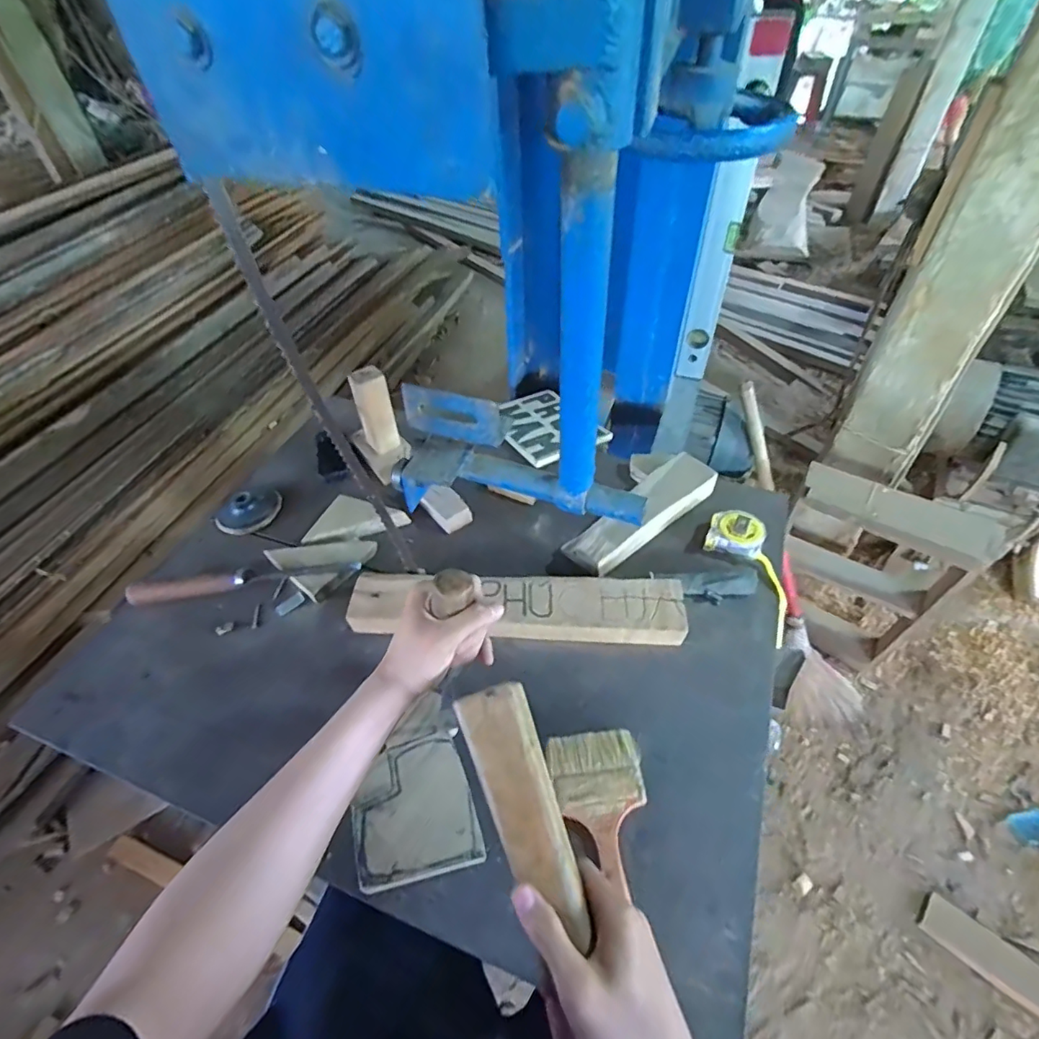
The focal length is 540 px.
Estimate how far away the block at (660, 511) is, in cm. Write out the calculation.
Opposite edges: (576, 564), (705, 464)
Actual size across the view ≈ 22.5 cm
Size in the image = √((705 - 576)² + (564 - 464)²) = 163 px
Distance = focal length · actual size / size in the image = 540 · 22.5 / 163 = 74.5 cm
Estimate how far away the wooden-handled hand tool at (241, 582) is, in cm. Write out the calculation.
Opposite edges: (124, 597), (362, 565)
Actual size across the view ≈ 30.4 cm
Size in the image = √((362 - 124)² + (597 - 565)²) = 240 px
Distance = focal length · actual size / size in the image = 540 · 30.4 / 240 = 68.4 cm
